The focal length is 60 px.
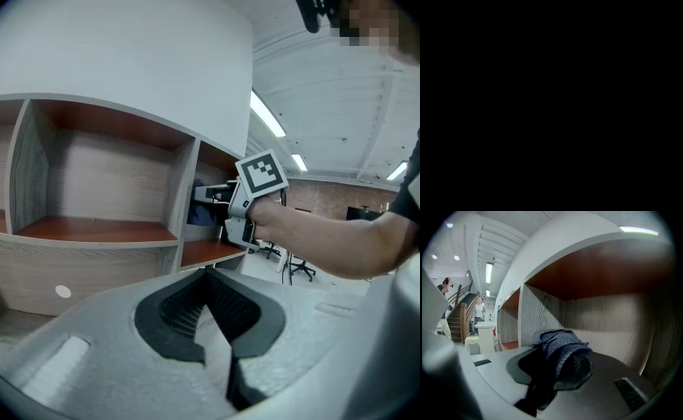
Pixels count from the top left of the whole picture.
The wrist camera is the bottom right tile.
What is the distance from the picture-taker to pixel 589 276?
67mm

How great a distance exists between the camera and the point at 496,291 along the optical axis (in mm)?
2750

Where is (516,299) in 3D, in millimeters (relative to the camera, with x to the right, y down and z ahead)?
(-109, -42, 174)

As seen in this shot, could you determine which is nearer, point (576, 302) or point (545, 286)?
point (545, 286)

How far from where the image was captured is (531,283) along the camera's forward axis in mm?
92

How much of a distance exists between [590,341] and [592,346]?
0.016 meters

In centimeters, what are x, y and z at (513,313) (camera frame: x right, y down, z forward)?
(-22.9, 0.1, 34.2)

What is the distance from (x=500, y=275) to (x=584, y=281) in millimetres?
3109

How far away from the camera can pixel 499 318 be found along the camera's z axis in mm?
490

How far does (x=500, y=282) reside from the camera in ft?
7.221

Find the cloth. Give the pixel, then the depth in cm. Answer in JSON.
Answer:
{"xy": [561, 339], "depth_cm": 9.3}

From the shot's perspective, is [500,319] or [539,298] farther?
[500,319]

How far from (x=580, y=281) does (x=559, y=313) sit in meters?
0.097

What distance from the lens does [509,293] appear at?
73.4 cm

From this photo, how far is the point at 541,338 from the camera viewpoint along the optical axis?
0.096 metres

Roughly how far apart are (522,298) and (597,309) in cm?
16.6

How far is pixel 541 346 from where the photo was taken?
0.089 metres

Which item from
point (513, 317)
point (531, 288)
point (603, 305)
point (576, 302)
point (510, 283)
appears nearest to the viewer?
point (531, 288)
